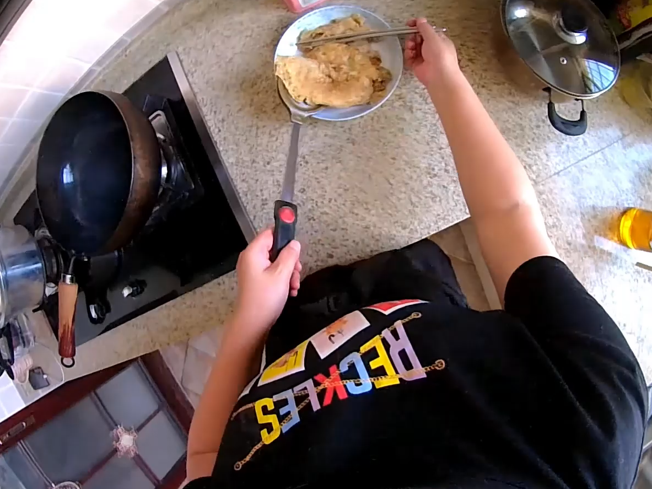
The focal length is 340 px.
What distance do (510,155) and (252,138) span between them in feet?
1.344

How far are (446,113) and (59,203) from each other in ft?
2.178

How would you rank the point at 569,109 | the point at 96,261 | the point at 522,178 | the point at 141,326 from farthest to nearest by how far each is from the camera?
the point at 96,261 → the point at 141,326 → the point at 569,109 → the point at 522,178

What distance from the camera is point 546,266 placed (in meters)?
0.243

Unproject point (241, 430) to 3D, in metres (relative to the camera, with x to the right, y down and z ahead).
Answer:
(-0.063, 0.141, 0.223)

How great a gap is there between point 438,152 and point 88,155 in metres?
0.604

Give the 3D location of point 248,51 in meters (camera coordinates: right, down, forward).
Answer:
(-0.137, -0.348, 0.532)

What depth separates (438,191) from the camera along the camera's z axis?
515 mm

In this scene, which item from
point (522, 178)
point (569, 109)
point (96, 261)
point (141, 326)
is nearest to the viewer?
point (522, 178)

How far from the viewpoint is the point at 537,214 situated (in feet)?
1.048

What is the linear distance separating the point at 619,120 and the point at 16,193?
1.611 m

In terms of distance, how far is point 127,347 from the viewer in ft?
2.229

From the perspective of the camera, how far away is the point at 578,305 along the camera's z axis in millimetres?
205

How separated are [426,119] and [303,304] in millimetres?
342

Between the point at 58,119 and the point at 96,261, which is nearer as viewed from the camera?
the point at 58,119

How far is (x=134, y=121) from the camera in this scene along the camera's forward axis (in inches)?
16.42

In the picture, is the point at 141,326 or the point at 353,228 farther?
the point at 141,326

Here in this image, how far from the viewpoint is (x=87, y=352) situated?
744 mm

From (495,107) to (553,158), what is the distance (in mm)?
132

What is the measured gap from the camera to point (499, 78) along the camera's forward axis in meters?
0.453

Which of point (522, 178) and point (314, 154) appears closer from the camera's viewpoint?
point (522, 178)

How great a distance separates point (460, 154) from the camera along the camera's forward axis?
1.253 feet

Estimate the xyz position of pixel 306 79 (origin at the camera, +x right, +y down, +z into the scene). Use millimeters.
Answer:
(-27, -245, 462)
